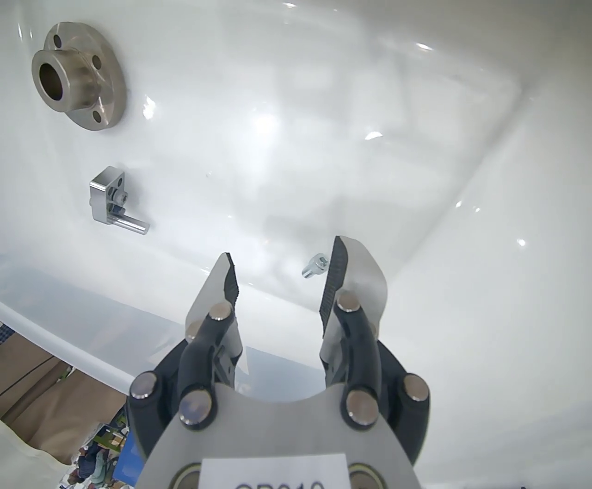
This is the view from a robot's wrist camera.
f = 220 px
[INFO] point-to-point distance the small silver bolt @ 316,265–the square metal bracket @ 113,201: 15.4 cm.
[INFO] point-to-point distance the point at 385,179–the point at 473,74: 5.5 cm.
[INFO] point-to-point distance the point at 377,246–the point at 237,100: 11.6 cm.
[INFO] point-to-point distance the point at 58,202–the point at 289,86: 24.6 cm.
[INFO] the square metal bracket @ 113,201 depth: 15.9 cm.
